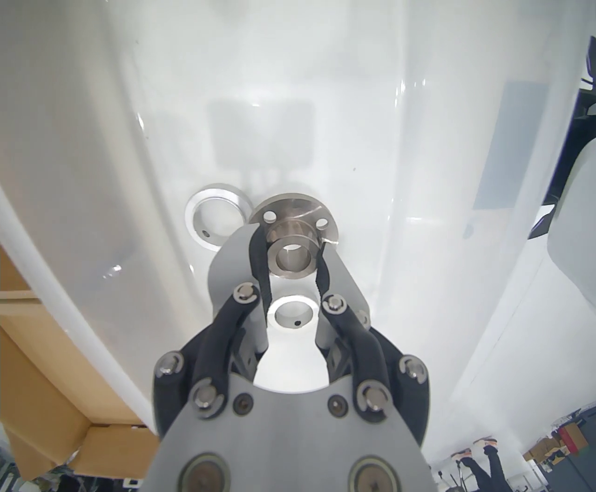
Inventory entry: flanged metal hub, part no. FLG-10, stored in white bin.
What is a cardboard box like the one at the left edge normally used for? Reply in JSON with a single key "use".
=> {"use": "storing or shipping items"}
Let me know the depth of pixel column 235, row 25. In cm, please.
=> 11.7
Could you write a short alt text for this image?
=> Robot gripper closing around a metal part in a white container.
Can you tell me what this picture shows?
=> A two-fingered robot gripper reaches down around a flanged metal part in a white bin, with two pale rings lying nearby.
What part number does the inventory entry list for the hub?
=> The listed part number is FLG-10.
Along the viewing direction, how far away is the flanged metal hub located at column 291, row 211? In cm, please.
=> 12.5
